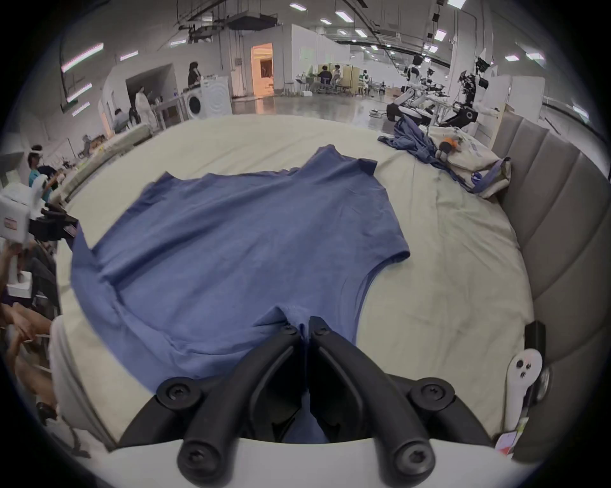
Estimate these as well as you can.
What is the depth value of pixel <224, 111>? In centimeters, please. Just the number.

234.8

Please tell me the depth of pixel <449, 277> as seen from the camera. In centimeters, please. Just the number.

21.3

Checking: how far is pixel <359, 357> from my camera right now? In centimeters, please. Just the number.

6.5

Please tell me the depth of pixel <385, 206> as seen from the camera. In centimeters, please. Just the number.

29.7

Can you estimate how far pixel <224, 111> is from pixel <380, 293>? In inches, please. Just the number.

138.3

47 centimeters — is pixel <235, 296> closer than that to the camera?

yes

